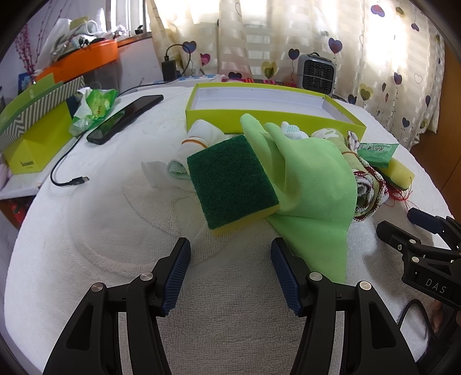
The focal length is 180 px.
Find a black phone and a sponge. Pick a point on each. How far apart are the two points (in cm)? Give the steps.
Black phone: pixel (119, 120), depth ≈ 24.5 cm
Sponge: pixel (236, 194), depth ≈ 10.6 cm
Difference in the image plane ≈ 23.6 cm
Depth difference = 24.5 - 10.6 = 13.9 cm
Total distance = √(difference in the image plane² + depth difference²) = √(23.6² + 13.9²) = 27.4 cm
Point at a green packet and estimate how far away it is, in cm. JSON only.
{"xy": [378, 154], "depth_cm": 15.6}
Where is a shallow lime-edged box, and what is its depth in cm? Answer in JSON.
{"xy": [219, 104], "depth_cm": 28.4}
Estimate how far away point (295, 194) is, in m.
0.118
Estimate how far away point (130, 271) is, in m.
0.105
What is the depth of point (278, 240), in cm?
10.9
